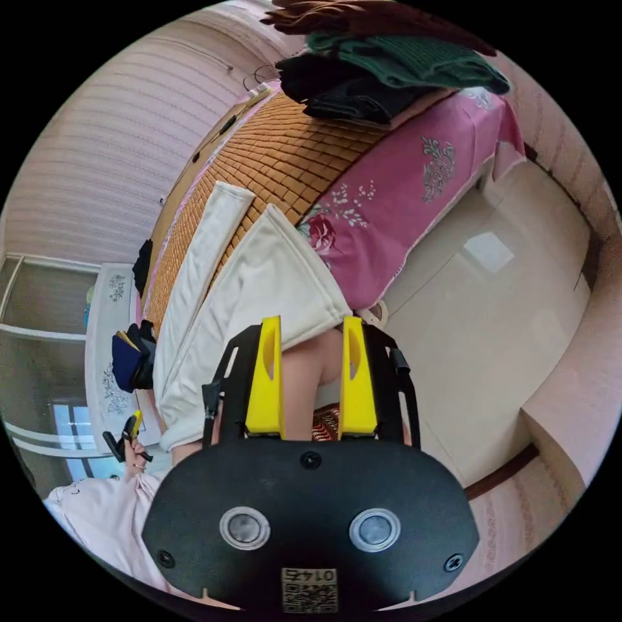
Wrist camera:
Question: Need to know the nearer one: the point at (216, 236) or the point at (464, 338).
Answer: The point at (216, 236)

Question: How far away does the point at (177, 271) sit from the point where this was shot?
Answer: 55.2cm

Question: From where this photo was taken, how far away is the point at (394, 465)?
Answer: 4.0cm

Question: What is the depth value of the point at (234, 190)?
Answer: 33.9cm

Question: Say the depth of the point at (177, 405).
Answer: 45.8cm

